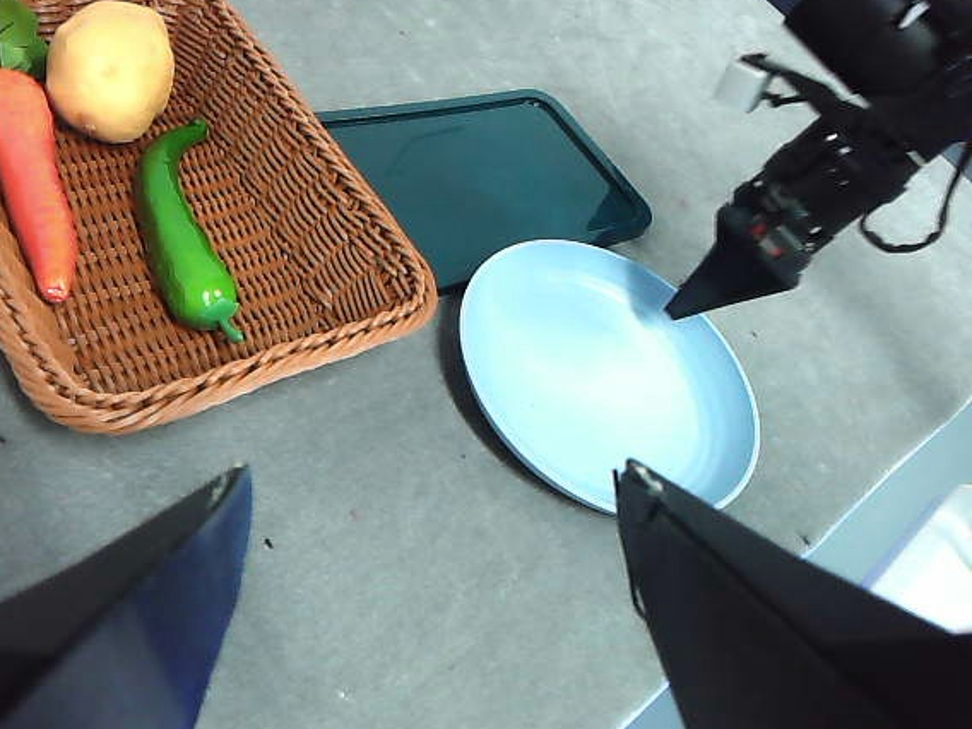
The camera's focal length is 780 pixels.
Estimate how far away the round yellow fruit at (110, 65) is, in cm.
44.3
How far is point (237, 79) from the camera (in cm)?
46.9
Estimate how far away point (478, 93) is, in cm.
64.0
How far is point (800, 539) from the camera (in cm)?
47.2
